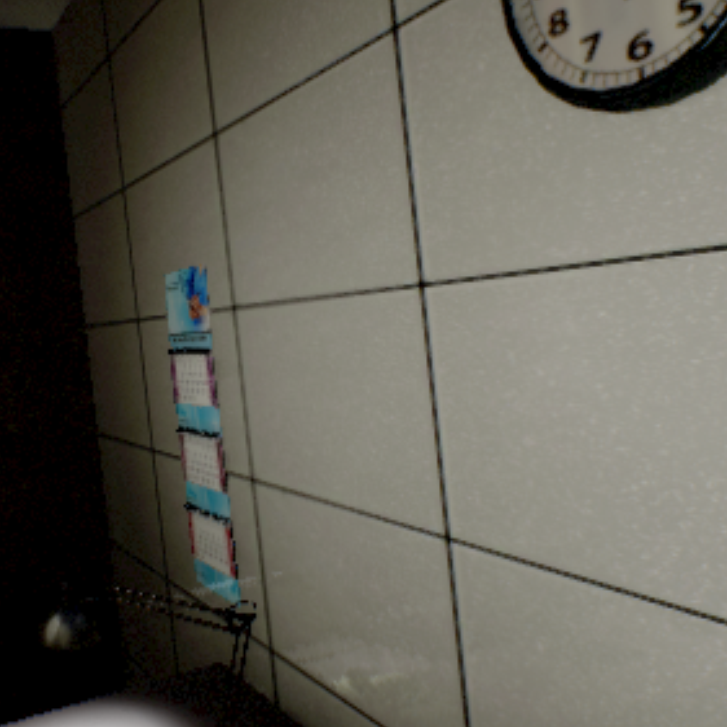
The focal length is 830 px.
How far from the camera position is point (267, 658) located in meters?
2.39

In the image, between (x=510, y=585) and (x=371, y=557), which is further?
(x=371, y=557)

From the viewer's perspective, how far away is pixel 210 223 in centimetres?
235

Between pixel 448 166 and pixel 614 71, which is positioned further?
pixel 448 166

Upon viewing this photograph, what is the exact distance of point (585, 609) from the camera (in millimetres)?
1411

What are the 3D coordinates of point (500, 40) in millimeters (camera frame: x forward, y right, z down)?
(1389, 205, -522)

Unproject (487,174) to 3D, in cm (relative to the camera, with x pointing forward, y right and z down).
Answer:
(145, 19, -32)

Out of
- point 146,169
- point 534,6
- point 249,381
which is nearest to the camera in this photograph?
point 534,6

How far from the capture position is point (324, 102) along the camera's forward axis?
181 cm

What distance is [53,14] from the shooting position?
3.27 metres

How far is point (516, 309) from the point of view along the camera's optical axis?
4.73 feet

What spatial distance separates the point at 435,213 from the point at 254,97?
2.43 ft

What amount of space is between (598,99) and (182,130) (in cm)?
155

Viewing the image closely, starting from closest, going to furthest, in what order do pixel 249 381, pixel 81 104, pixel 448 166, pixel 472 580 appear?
pixel 448 166 → pixel 472 580 → pixel 249 381 → pixel 81 104

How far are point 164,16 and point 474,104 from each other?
141cm

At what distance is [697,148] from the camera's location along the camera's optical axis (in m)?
1.16

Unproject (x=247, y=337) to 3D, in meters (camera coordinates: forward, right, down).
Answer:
(2.25, -0.33, -0.07)

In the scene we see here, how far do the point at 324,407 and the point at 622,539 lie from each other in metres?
0.80

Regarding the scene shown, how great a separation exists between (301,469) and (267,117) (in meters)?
0.88

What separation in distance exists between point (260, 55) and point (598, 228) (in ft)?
3.55

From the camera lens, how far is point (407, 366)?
169 cm

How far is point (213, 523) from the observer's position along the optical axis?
101 inches

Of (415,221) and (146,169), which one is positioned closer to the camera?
(415,221)
